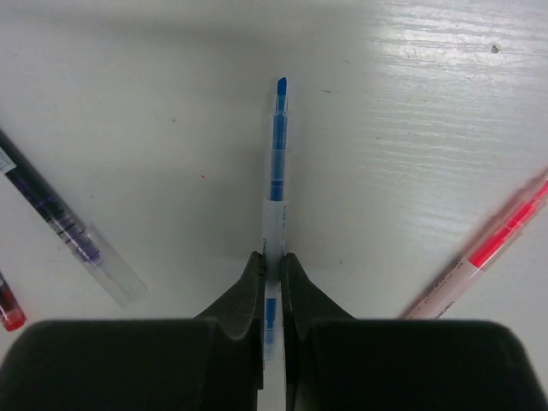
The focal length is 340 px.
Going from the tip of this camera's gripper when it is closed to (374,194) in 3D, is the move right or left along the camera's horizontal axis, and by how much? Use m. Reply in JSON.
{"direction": "right", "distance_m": 0.041}

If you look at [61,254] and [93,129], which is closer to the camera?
[93,129]

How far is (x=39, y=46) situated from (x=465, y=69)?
0.521 feet

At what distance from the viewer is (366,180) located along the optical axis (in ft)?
0.437

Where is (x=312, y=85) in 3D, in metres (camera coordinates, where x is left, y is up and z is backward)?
(-0.012, 0.045, -0.122)

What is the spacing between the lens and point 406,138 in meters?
0.125

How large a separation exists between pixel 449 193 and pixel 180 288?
13.1cm

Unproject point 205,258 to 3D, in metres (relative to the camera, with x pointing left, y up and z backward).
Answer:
(0.035, -0.024, -0.160)

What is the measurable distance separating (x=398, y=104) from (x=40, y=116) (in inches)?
5.77

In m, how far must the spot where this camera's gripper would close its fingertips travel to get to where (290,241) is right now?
0.011

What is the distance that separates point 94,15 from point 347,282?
148mm

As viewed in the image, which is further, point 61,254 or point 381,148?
point 61,254

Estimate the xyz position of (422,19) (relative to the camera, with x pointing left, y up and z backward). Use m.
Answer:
(-0.047, 0.062, -0.109)

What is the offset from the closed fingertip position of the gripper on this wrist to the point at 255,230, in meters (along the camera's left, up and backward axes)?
(0.008, 0.013, -0.001)

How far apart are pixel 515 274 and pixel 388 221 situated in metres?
0.058

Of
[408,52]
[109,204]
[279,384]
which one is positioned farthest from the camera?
[279,384]

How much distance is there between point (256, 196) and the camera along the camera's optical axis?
14.3 centimetres

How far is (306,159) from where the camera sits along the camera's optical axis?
133mm

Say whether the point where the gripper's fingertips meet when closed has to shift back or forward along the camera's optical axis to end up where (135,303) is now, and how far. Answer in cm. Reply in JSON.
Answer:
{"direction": "forward", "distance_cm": 2.9}

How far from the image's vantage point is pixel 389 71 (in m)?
0.117

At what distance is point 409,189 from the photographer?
0.132 metres

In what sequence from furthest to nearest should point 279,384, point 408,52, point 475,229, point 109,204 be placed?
point 279,384, point 109,204, point 475,229, point 408,52

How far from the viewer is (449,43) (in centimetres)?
11.1

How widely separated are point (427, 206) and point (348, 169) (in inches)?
1.38

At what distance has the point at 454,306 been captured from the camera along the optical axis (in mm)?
150

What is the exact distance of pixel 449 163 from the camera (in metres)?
0.126

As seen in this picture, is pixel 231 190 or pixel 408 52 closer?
pixel 408 52
